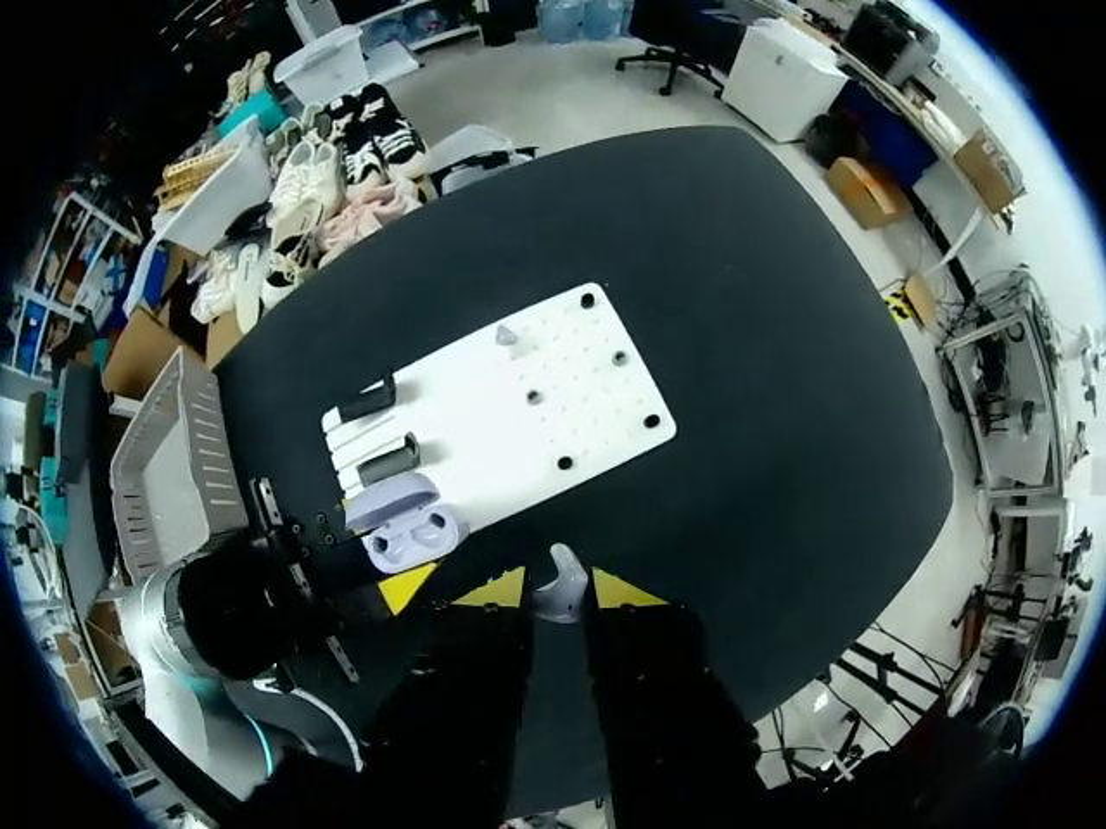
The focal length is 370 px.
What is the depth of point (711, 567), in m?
0.30
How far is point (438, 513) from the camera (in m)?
0.15
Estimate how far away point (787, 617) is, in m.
0.29
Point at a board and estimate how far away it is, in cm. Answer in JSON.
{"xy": [571, 408], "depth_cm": 30.4}
